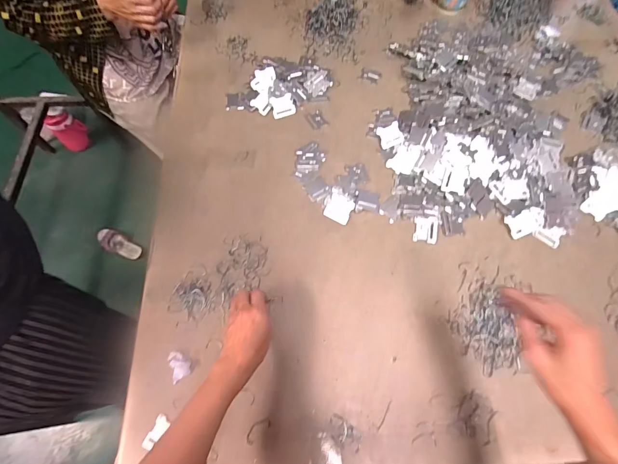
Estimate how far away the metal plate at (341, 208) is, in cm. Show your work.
Edges: (346, 193), (333, 220)
True size ≈ 6.0 cm
Size in the image = √((346 − 333)² + (220 − 193)²) = 30 px
Focal length ≈ 340 px
Depth = focal length × true size / size in the image = 340 × 6.0 / 30 = 68.0 cm
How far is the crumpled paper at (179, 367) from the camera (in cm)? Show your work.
Edges: (175, 351), (175, 384)
True size ≈ 5.4 cm
Size in the image = 384 − 351 = 33 px
Depth = focal length × true size / size in the image = 340 × 5.4 / 33 = 55.6 cm
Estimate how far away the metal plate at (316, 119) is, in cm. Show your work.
Edges: (310, 112), (321, 128)
True size ≈ 4.4 cm
Size in the image = √((321 − 310)² + (128 − 112)²) = 19 px
Depth = focal length × true size / size in the image = 340 × 4.4 / 19 = 78.7 cm
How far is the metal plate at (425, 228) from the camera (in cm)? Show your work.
Edges: (431, 216), (431, 244)
True size ≈ 5.6 cm
Size in the image = 244 − 216 = 28 px
Depth = focal length × true size / size in the image = 340 × 5.6 / 28 = 68.0 cm
